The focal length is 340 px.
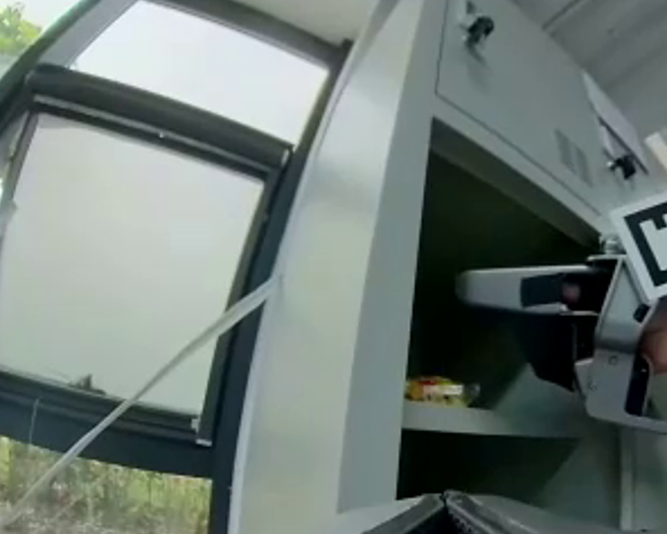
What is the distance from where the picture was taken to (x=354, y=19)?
1276 mm

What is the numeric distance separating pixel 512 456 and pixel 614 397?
24.6 cm

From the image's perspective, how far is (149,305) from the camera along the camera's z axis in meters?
0.856

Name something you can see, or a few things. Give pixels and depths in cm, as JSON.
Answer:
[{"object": "packet", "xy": [438, 393], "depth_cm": 30.6}]

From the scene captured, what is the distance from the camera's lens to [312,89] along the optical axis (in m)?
1.295

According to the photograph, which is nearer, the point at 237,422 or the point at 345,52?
the point at 237,422

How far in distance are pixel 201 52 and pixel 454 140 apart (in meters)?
1.292

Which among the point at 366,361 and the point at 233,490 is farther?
the point at 233,490

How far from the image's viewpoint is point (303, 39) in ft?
4.488

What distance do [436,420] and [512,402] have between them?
0.786ft

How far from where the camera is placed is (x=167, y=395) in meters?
0.765

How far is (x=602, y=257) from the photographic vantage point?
0.546ft

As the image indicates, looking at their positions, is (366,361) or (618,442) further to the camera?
(618,442)

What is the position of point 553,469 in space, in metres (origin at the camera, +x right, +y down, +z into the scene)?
(0.236, 0.225, 0.281)

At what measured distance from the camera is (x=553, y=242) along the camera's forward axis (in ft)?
1.183

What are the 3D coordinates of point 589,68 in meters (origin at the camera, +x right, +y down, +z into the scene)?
(1.221, -1.102, 1.351)

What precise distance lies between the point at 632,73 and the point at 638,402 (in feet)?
6.577

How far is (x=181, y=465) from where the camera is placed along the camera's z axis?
668 millimetres
